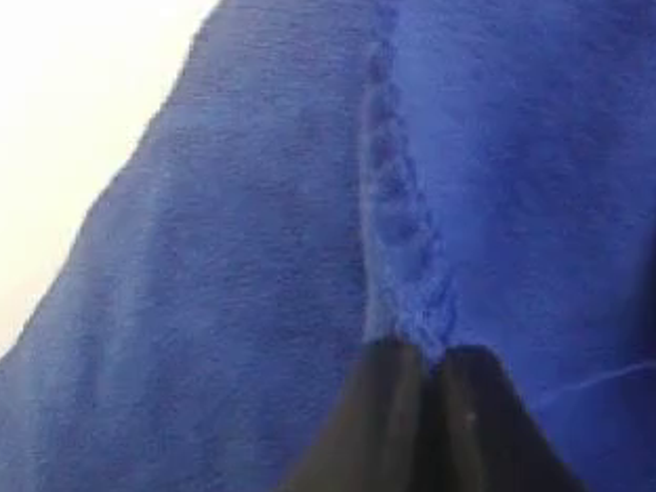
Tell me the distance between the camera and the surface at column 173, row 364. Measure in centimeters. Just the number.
23.9
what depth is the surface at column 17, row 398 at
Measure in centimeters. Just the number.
27.1
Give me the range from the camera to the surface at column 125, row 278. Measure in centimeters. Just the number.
25.4
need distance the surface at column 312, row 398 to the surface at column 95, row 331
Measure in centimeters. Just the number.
6.7
